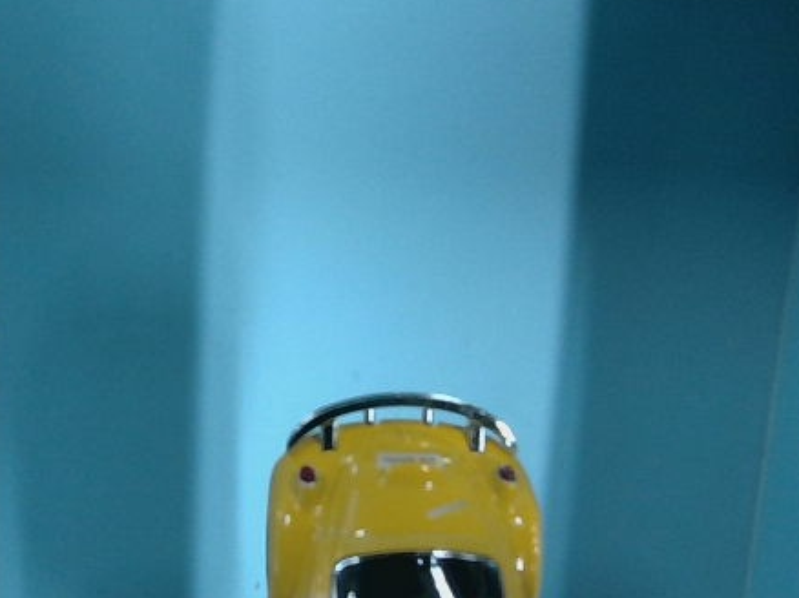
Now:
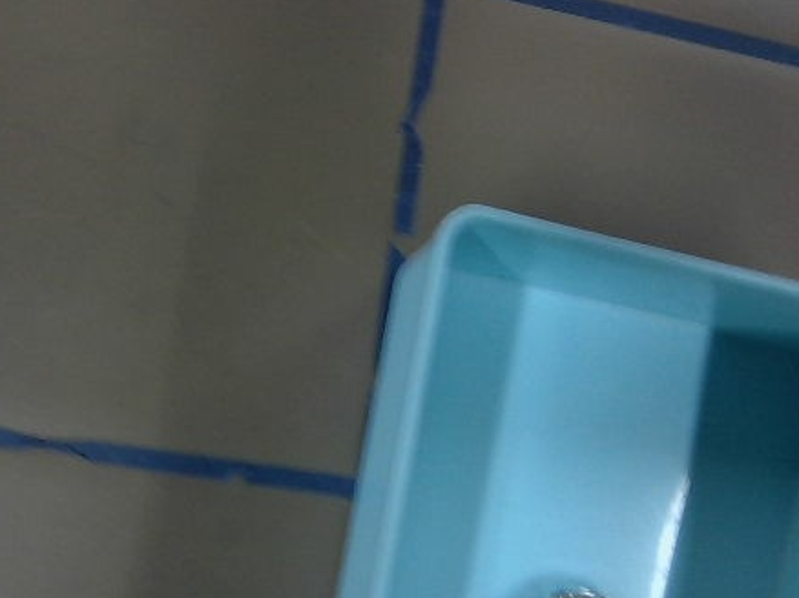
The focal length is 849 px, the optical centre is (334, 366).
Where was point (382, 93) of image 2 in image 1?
out of view
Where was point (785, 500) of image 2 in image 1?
[767, 237]
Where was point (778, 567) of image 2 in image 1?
[765, 362]
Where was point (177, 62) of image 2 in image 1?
out of view
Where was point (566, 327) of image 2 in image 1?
out of view
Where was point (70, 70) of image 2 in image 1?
out of view
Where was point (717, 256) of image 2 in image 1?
out of view
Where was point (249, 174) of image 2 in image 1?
out of view
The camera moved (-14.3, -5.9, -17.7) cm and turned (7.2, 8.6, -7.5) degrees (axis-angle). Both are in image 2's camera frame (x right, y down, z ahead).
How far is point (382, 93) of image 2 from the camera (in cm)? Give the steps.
Match in image 1: out of view, so can't triangulate
Depth by eye ≈ 38.6 cm
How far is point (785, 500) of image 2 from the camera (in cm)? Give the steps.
Match in image 1: (767, 237)
Lens distortion: small
With the camera's turn undone = (767, 237) rotated by (-7.2, -8.6, 7.5) degrees = (620, 395)
Disparity in x = 620 − 785 = -165 px
Pixels from centre = 620 − 334 = 286 px
Depth = (focal length × move right − pixels from centre × move ahead) / disparity = (849 × (-14.3) − 286 × (-17.7)) / (-165) = (-12140.7 − (-5062.2)) / (-165) = -7078.5 / (-165) = 42.9 cm
